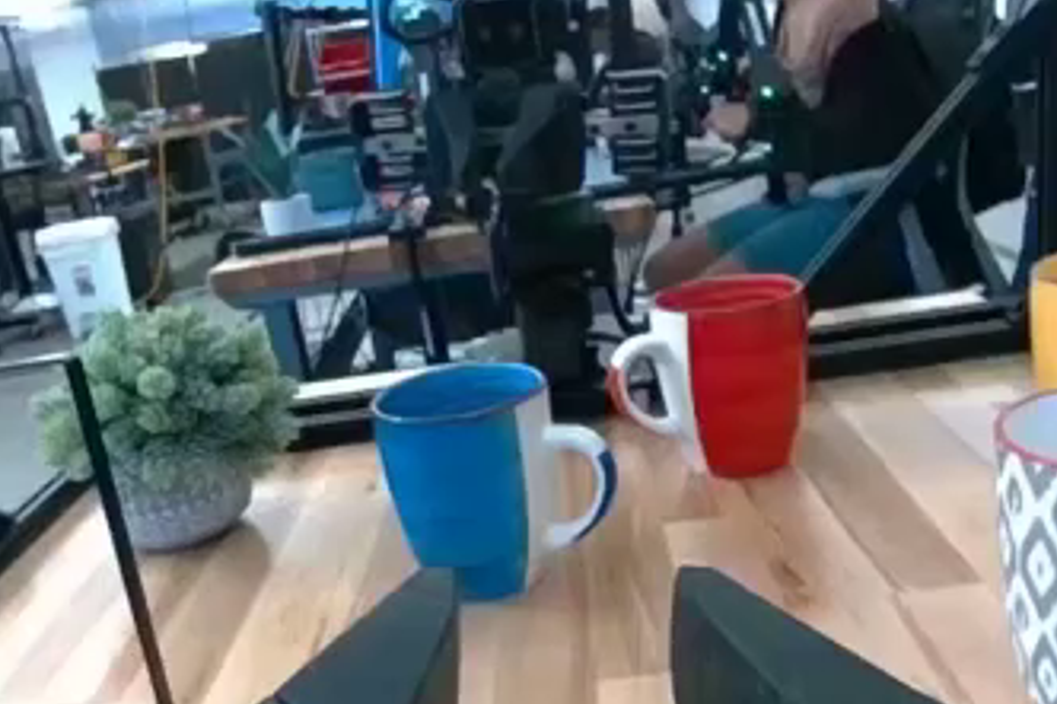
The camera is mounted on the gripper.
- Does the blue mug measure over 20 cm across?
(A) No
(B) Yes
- A
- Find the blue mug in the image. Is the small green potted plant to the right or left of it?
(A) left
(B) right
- A
